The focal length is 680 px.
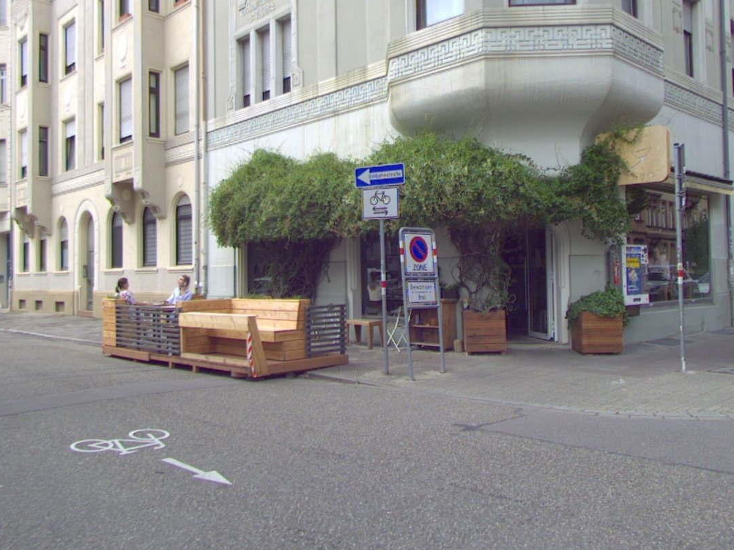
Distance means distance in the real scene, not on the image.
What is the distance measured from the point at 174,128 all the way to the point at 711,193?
14152mm

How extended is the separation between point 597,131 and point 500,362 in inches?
169

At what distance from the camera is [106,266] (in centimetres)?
2268

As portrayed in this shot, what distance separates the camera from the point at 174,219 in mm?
19640

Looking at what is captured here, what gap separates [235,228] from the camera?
1479cm

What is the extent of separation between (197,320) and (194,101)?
9602mm

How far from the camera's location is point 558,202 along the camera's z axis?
11.3 m

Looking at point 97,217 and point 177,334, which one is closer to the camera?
point 177,334

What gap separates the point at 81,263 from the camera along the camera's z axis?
80.2 ft

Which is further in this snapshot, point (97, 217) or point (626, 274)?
point (97, 217)

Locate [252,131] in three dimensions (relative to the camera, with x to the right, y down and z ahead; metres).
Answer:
(-2.84, -3.44, 16.59)

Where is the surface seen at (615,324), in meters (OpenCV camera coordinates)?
(4.03, 0.77, 11.49)

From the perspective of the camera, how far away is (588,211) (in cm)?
1142

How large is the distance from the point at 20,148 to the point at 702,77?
24.7 meters

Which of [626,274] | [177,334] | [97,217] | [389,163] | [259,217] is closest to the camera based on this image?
[389,163]

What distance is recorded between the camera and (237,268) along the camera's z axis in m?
17.2

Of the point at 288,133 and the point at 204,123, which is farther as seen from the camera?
the point at 204,123

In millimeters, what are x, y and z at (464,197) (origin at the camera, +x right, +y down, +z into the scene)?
(1527, -1184, 10864)

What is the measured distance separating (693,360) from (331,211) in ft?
21.5

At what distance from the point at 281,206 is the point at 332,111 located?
246 centimetres

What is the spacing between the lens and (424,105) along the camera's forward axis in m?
11.8

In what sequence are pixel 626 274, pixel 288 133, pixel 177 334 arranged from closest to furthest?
pixel 177 334 → pixel 626 274 → pixel 288 133

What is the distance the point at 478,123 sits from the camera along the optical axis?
11596 millimetres
